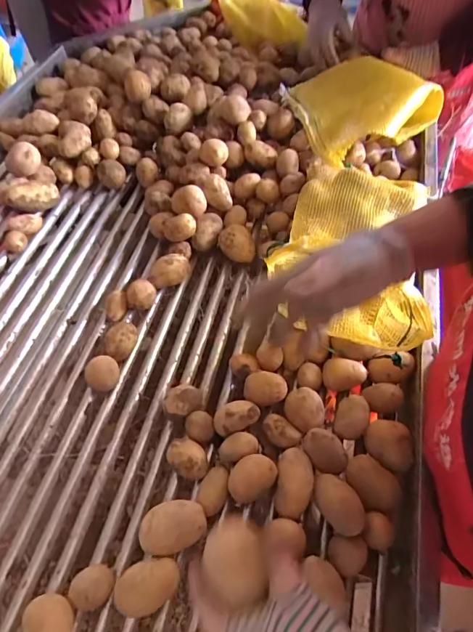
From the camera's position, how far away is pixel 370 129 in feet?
2.496

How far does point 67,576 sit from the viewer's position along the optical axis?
501mm

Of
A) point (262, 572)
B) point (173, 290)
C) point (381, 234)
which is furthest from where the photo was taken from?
point (173, 290)

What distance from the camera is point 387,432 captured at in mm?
556

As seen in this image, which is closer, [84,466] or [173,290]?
[84,466]

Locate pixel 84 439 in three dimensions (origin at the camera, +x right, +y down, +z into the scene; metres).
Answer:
(-0.221, 0.179, 0.609)

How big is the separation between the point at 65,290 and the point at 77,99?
411 mm

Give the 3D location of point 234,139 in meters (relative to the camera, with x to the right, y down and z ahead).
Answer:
(-0.004, -0.350, 0.834)

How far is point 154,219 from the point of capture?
781mm

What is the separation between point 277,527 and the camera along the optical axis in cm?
49.3

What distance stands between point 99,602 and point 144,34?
116.7cm

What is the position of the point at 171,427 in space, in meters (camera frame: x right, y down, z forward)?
(-0.095, 0.164, 0.615)

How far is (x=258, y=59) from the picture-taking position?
1.036 meters

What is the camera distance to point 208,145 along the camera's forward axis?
0.779 meters

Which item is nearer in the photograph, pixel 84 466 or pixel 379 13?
pixel 84 466

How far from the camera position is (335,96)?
31.81 inches

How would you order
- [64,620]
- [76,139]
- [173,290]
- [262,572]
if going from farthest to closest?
1. [76,139]
2. [173,290]
3. [64,620]
4. [262,572]

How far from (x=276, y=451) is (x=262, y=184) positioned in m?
0.469

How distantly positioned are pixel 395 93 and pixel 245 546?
0.812 metres

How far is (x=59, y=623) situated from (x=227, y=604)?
234 millimetres

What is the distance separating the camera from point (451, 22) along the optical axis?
84.7 centimetres

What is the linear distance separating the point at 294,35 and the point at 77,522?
1.212m

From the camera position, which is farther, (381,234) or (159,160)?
(159,160)
